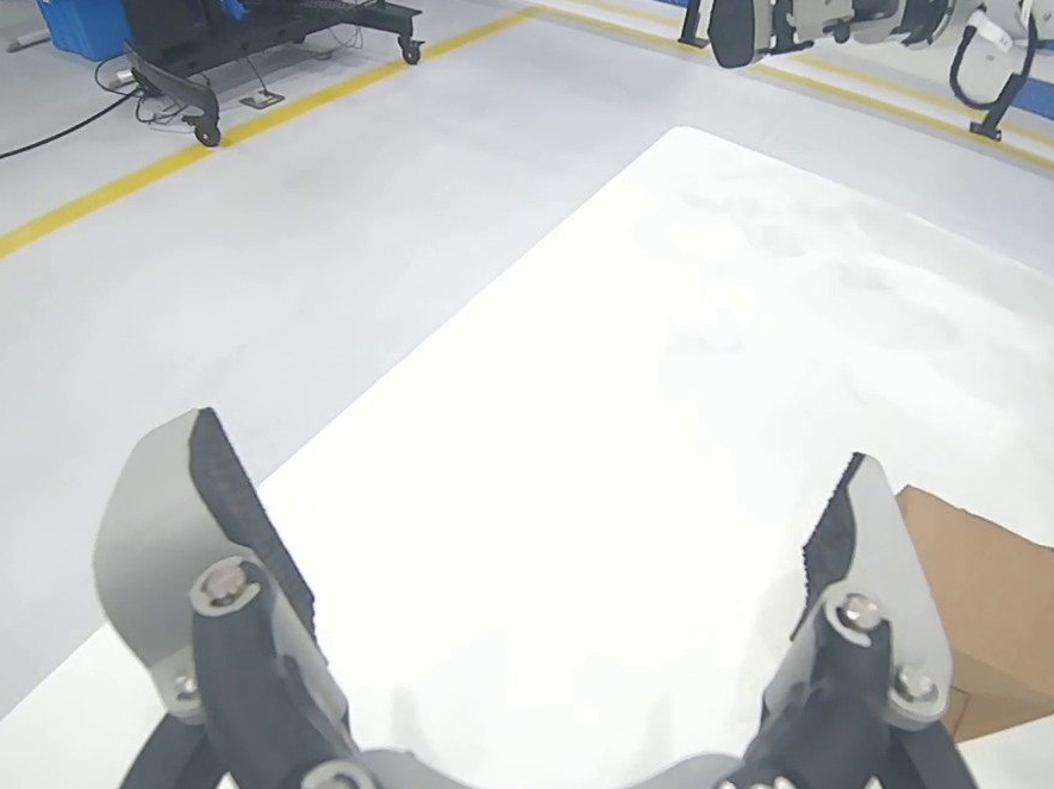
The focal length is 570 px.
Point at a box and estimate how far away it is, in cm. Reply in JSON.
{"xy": [995, 612], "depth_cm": 24.1}
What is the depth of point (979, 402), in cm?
45.5
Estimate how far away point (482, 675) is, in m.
0.276
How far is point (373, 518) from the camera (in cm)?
32.0
